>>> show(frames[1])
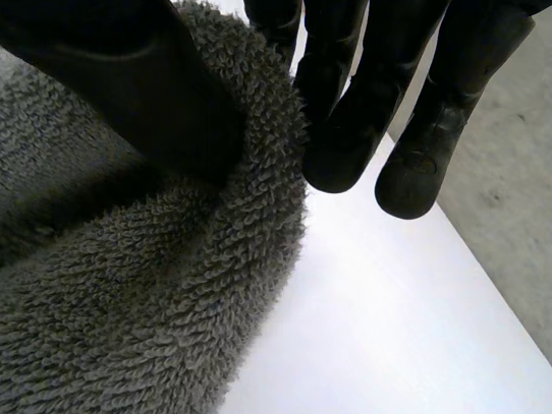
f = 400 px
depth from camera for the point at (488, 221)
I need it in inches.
It's about 23.9 inches away.
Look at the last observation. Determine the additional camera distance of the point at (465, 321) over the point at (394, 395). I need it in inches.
Depth difference is 4.5 inches.
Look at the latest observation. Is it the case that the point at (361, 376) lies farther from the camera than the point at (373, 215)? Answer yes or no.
no
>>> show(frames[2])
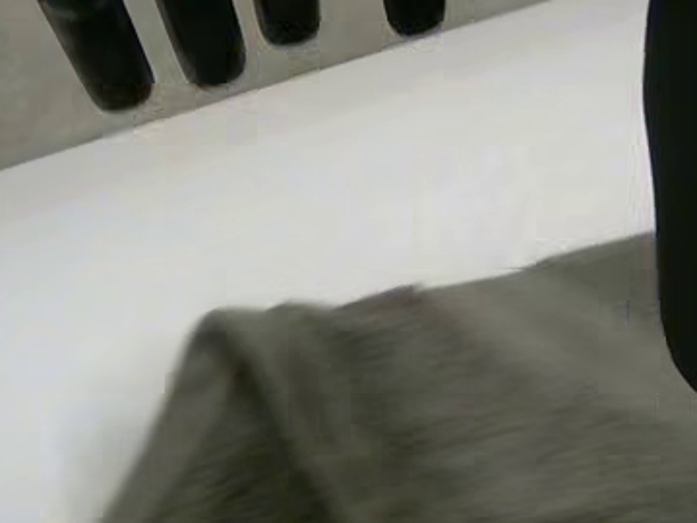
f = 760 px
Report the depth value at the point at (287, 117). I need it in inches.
Close to 25.1 inches.
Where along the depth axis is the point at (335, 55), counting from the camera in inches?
Approximately 28.5 inches.
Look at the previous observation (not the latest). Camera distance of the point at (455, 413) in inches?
I'd estimate 17.0 inches.
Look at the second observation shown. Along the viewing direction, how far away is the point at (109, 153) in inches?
About 25.1 inches from the camera.
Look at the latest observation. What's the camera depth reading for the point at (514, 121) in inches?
It's 22.4 inches away.
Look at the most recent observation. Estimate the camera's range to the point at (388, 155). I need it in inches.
21.7 inches, roughly.
